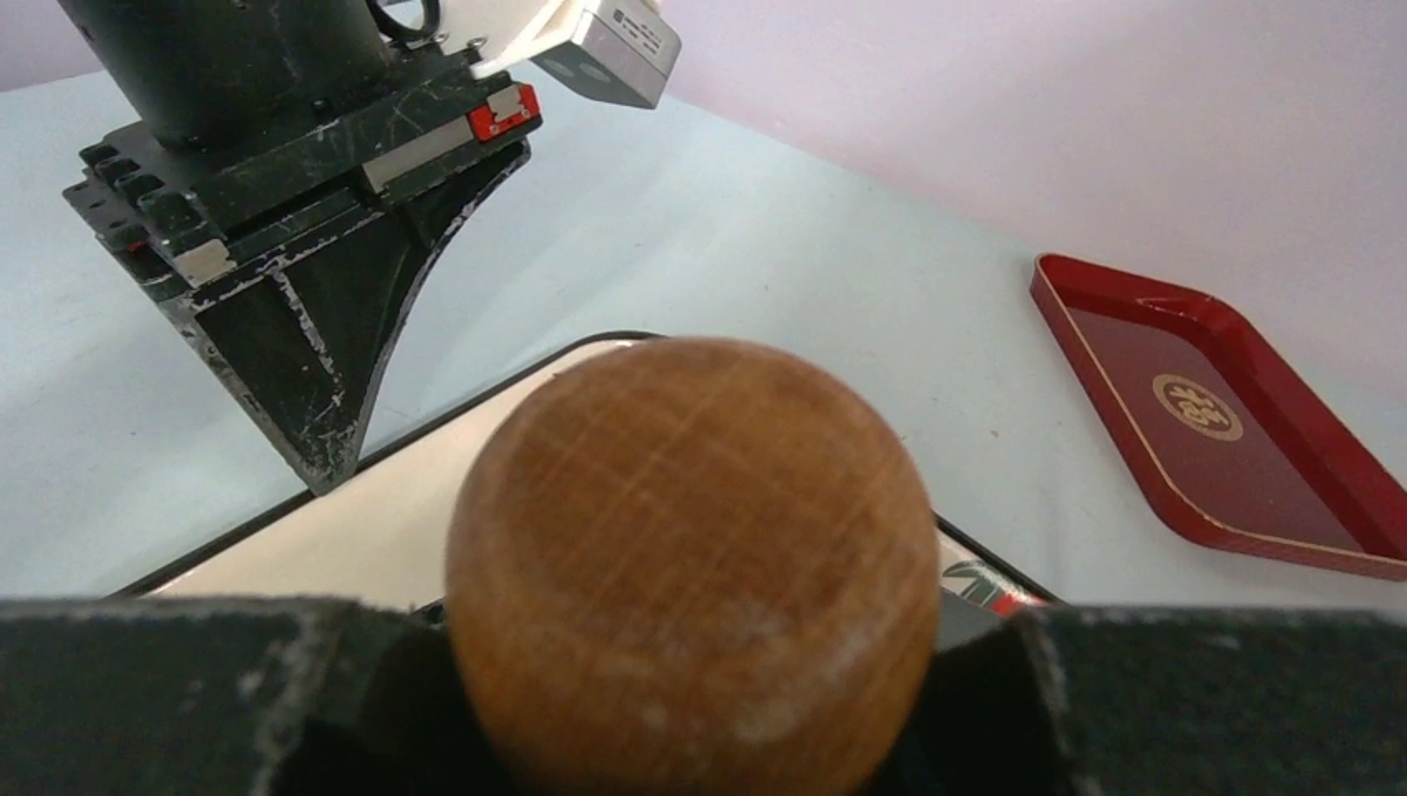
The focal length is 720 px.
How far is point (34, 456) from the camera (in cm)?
22.5
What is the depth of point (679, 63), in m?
0.563
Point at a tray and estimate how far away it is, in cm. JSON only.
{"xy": [1258, 476], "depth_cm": 39.5}
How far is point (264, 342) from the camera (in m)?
0.182
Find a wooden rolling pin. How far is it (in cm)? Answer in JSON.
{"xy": [691, 571], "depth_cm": 5.5}
